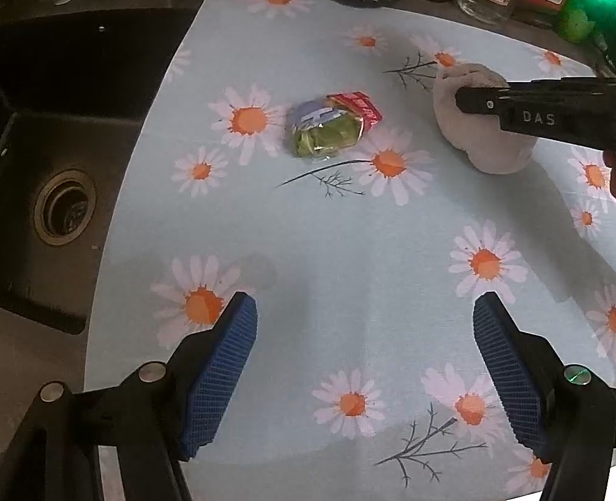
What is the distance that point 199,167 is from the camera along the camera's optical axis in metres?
0.25

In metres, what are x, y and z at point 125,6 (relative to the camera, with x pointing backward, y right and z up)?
(-0.299, -0.202, 0.239)

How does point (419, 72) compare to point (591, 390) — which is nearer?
point (591, 390)

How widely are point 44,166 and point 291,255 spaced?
454mm

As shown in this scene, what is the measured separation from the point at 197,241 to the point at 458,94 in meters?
0.20

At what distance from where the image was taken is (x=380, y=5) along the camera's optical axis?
31.0 centimetres

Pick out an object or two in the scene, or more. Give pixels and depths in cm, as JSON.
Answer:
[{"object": "rag", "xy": [480, 155], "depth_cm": 23.8}]

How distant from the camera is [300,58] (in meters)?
0.28

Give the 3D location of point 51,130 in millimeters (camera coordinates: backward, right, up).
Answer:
(-460, -400, 162)

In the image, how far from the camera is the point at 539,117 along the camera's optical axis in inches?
5.87

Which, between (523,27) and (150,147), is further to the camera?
(523,27)

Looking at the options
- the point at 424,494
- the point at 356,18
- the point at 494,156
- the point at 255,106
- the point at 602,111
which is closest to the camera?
the point at 602,111

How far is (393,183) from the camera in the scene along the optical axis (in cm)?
25.2

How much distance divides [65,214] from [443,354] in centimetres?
48.4

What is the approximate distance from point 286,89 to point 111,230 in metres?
0.17

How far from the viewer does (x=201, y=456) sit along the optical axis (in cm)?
19.2

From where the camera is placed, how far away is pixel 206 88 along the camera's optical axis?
268 millimetres

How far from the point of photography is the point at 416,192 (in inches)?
9.87
